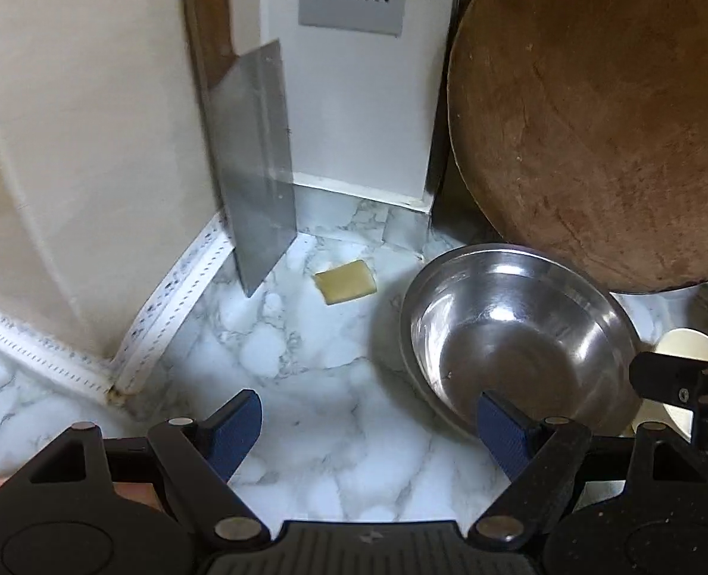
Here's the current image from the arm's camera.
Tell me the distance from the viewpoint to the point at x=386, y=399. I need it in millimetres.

330mm

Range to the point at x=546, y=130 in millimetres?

306mm

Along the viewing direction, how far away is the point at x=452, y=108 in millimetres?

312mm

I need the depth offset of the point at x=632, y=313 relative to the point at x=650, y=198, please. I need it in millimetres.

74mm

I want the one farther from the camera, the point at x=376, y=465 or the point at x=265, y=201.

the point at x=265, y=201

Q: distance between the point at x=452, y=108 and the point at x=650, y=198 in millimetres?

196mm

